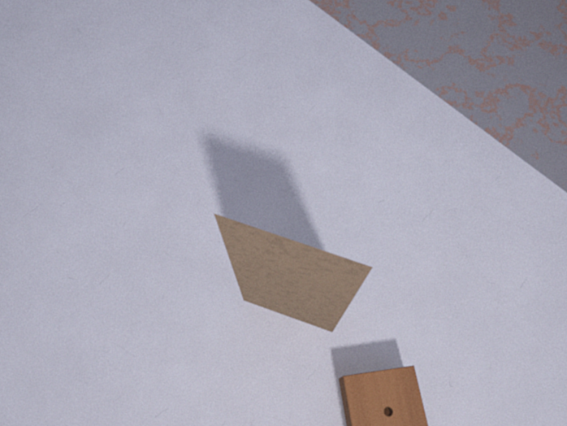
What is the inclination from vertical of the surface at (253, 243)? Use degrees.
0 degrees
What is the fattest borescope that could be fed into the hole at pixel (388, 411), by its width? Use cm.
0.6 cm
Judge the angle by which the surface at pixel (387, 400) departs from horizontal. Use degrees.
0 degrees
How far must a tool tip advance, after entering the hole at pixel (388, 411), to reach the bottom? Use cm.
1.1 cm
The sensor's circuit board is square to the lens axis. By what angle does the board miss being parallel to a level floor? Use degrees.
24 degrees
